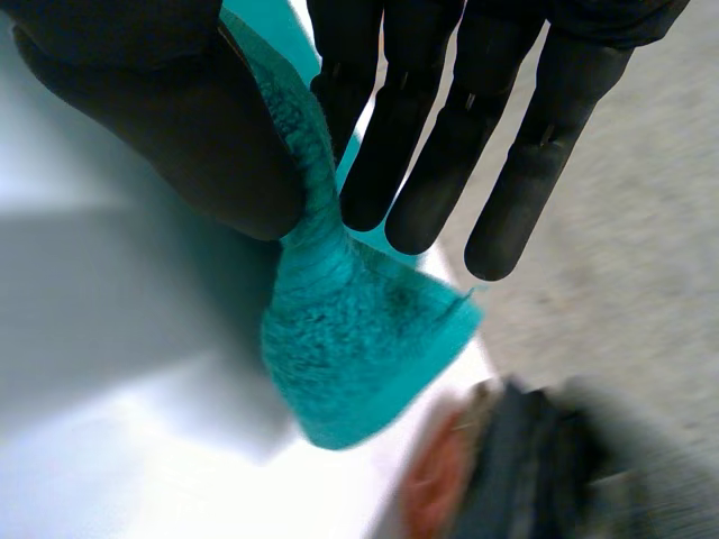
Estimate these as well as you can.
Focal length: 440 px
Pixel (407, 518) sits 288 millimetres from the camera.
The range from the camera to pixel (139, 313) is 183 millimetres.
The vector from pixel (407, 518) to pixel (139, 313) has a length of 218 millimetres.
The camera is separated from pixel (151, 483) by 160 millimetres.
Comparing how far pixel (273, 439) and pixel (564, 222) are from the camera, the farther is pixel (564, 222).
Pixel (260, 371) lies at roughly 230 millimetres from the camera.
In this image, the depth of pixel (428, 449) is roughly 351 millimetres.
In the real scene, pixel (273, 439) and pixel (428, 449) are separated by 175 millimetres, point to point.
